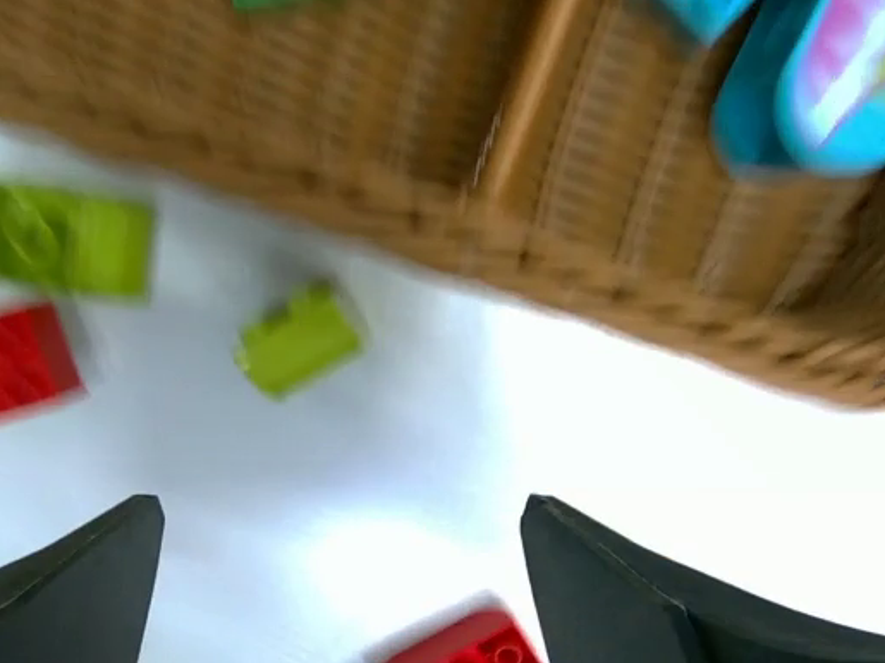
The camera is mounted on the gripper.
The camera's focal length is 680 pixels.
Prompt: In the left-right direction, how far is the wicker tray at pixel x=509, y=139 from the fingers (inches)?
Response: 1.5 inches right

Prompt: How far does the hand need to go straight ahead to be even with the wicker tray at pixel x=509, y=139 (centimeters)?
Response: 6.3 centimeters

